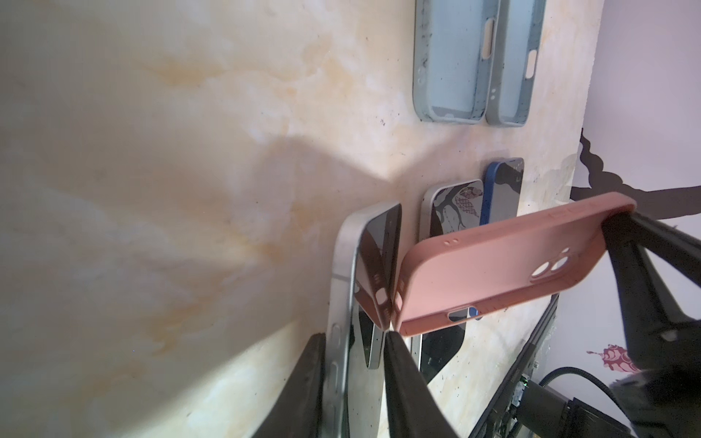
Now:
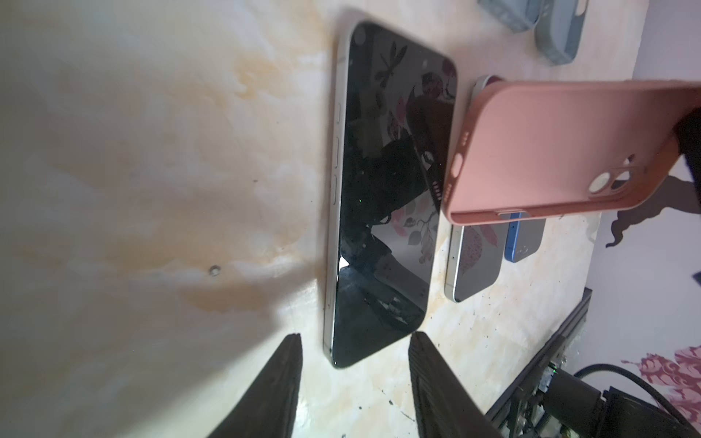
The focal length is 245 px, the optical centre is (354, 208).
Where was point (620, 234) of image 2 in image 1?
hidden
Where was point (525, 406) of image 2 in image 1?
[499, 424]
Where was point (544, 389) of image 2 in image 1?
[517, 403]
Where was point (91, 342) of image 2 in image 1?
out of view
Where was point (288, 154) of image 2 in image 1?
[225, 369]
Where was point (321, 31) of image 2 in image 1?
[248, 244]
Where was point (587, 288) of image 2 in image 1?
hidden
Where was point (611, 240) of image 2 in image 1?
hidden
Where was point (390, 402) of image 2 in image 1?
out of view
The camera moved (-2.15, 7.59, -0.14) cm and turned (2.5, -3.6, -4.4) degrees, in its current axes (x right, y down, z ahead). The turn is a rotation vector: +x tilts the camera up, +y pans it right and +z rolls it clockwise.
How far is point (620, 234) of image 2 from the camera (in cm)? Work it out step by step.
Same point in image 1: hidden, so can't triangulate
Depth ≈ 51.8 cm
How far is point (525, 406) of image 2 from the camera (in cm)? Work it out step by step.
Same point in image 1: (499, 424)
Lens distortion: small, but non-square pixels can throw off triangulation
Depth ≈ 33.2 cm
